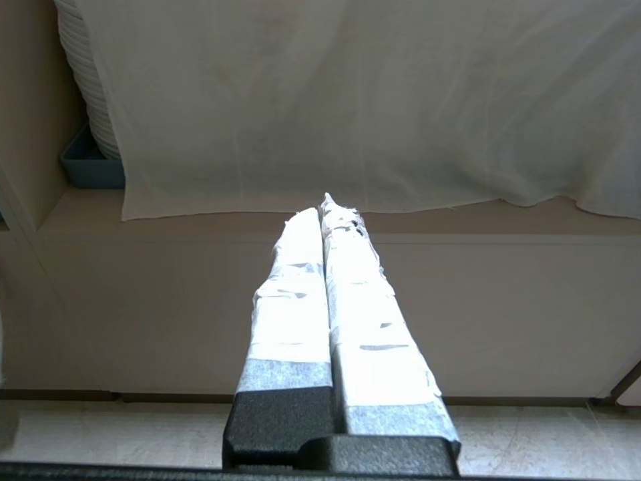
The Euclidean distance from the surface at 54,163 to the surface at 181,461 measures 493 mm.
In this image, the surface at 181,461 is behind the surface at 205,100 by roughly 213 mm.
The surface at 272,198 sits 507 mm from the camera.
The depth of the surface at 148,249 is 480 mm.
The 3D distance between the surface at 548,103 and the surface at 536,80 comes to 31 mm.
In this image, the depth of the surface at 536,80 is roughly 468 mm.
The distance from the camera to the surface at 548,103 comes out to 482 mm.
